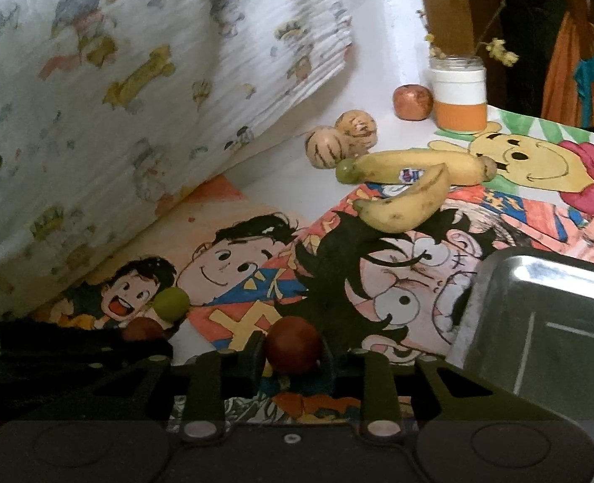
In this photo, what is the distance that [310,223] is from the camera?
0.907 feet

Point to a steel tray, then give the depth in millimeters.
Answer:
(539, 310), 149 millimeters

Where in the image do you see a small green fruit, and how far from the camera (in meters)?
(345,171), 0.315 meters

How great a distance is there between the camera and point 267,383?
0.159 m

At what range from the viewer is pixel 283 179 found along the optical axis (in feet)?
1.173

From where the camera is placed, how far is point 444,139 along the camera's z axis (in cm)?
37.9

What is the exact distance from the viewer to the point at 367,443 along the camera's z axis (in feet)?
0.160

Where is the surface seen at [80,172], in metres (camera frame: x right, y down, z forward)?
(-0.181, -0.061, 0.213)

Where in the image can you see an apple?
(412, 102)

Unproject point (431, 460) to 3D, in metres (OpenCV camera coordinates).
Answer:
(0.024, 0.038, 0.041)

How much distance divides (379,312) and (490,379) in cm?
8.1

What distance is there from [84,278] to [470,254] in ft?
1.161

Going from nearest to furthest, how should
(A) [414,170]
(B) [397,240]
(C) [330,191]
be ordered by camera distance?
(B) [397,240] < (A) [414,170] < (C) [330,191]

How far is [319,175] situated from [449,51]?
31.5cm

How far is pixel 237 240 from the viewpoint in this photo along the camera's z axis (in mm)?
283

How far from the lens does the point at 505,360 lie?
13.4 centimetres

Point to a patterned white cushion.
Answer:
(121,101)

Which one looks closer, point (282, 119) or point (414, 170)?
point (414, 170)

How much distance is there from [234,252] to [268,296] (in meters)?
0.070

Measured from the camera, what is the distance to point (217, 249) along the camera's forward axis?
0.278m

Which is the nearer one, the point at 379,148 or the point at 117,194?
the point at 117,194
